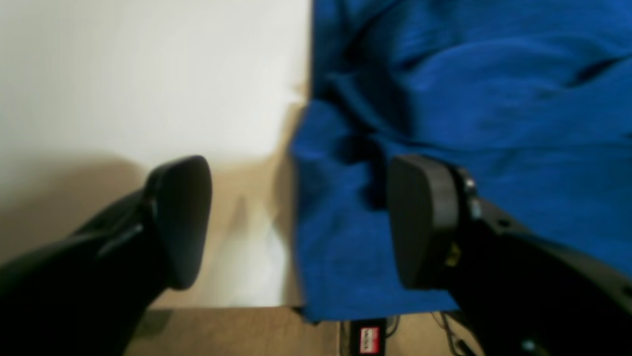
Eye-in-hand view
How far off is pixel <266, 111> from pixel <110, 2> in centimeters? About 9.0cm.
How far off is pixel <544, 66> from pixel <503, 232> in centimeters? About 15.0cm.
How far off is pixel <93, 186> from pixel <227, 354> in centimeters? About 95.0cm.
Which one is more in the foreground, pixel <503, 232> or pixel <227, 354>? Pixel <503, 232>.
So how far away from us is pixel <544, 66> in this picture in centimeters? About 17.5cm.
